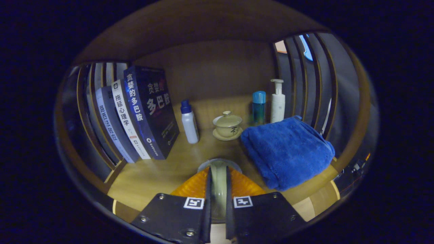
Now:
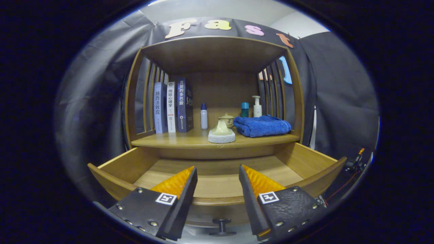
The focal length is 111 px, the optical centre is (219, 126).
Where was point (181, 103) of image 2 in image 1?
[139, 117]
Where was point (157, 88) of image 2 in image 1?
[99, 100]
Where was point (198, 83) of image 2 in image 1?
[172, 63]
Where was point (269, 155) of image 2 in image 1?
hidden
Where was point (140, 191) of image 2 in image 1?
on the gripper
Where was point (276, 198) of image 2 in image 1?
on the gripper
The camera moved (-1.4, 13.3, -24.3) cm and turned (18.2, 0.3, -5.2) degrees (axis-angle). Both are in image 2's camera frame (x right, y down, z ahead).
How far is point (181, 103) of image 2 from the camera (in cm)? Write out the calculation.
In image 1: (139, 117)
Lens distortion: too large to triangulate
Depth ≈ 43.6 cm
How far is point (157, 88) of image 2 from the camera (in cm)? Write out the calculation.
In image 1: (99, 100)
Lens distortion: too large to triangulate
Depth ≈ 39.7 cm
